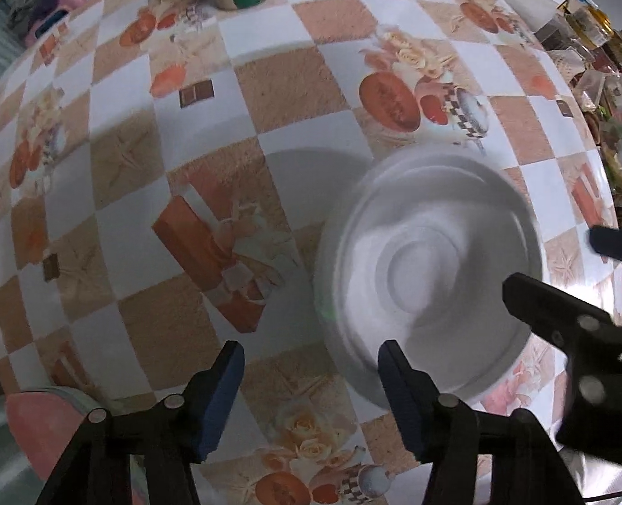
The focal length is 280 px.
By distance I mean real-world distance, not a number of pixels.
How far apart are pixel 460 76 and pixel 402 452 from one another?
291mm

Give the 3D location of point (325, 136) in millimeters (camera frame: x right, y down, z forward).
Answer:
(9, -71, 159)

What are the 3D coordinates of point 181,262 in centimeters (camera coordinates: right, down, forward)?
(-7.6, 0.5, 15.2)

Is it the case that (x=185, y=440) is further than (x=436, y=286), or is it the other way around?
(x=436, y=286)

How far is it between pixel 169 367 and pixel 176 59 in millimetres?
222

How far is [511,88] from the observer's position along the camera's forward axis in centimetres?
16.9

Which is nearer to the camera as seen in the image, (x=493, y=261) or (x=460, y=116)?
(x=493, y=261)

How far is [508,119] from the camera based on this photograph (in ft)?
0.551

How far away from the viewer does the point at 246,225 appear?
15.5cm

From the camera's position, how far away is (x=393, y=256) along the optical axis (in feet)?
0.515

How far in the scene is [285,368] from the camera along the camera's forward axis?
0.498 ft

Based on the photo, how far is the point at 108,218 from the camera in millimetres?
150

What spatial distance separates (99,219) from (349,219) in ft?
0.542

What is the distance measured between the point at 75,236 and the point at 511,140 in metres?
0.338

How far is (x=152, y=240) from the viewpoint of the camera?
0.496ft

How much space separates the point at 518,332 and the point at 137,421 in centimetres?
17.8

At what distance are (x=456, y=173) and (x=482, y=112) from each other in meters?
0.104

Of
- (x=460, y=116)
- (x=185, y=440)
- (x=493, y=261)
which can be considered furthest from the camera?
(x=460, y=116)

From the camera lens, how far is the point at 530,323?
74 mm

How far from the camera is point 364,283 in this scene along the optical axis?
14.4 centimetres

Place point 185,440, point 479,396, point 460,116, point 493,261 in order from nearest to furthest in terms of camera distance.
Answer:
point 185,440 < point 479,396 < point 493,261 < point 460,116

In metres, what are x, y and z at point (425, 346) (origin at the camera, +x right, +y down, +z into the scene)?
(0.068, 0.055, 0.149)

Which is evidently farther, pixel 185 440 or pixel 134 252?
pixel 134 252
